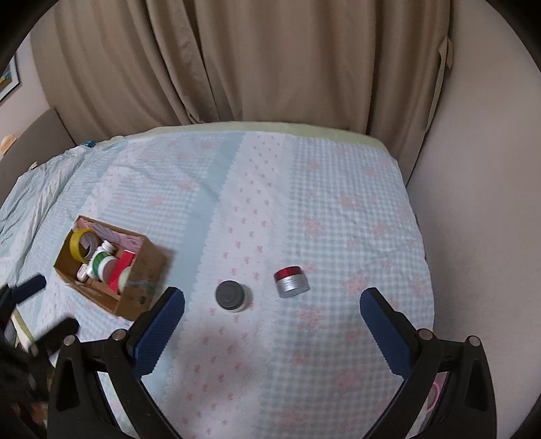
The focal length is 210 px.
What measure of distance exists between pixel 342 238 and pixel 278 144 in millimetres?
360

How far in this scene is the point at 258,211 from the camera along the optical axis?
1.550ft

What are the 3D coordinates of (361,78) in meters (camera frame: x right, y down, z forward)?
(0.307, -0.508, 0.508)

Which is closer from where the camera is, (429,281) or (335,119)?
(429,281)

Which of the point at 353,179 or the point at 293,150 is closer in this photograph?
the point at 353,179

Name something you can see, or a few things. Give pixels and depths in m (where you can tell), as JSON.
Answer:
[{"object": "red box", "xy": [121, 268]}, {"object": "red lid", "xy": [288, 272], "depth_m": 0.347}, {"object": "cardboard box", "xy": [145, 284], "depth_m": 0.351}, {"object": "plain wall", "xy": [480, 203]}, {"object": "yellow tape roll", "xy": [79, 245]}, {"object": "black-lidded jar", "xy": [231, 295], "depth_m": 0.332}]

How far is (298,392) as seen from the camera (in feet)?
0.87

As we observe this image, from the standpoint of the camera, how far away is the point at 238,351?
31.8cm

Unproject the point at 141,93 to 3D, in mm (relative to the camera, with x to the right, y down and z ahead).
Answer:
(-578, -616, 655)

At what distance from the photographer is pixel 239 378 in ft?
0.95

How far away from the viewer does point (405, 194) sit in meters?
0.48

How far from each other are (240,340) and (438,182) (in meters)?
0.71

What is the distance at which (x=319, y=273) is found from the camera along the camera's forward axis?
383mm

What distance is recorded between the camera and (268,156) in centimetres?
57.2

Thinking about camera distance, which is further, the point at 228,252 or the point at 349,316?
the point at 228,252

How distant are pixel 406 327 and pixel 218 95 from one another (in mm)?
941

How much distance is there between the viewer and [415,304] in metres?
0.32

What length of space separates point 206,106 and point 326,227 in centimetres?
75.4
